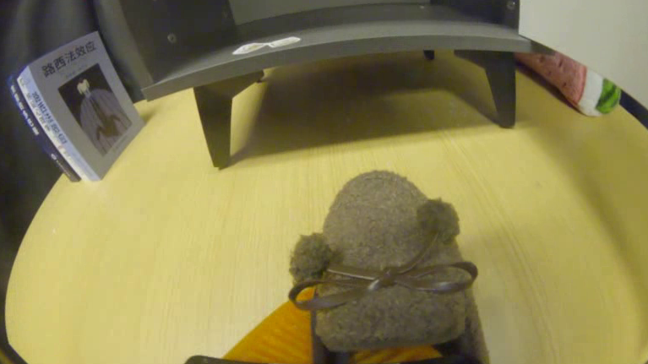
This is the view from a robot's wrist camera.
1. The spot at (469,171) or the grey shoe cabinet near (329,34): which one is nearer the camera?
The grey shoe cabinet near (329,34)
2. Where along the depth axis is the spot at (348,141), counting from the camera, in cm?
About 29.5 cm
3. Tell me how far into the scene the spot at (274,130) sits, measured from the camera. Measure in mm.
About 330 mm
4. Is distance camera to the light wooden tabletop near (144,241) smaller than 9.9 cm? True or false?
False
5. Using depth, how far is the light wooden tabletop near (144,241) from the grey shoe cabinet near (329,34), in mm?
About 292 mm
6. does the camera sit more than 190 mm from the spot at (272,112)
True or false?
True
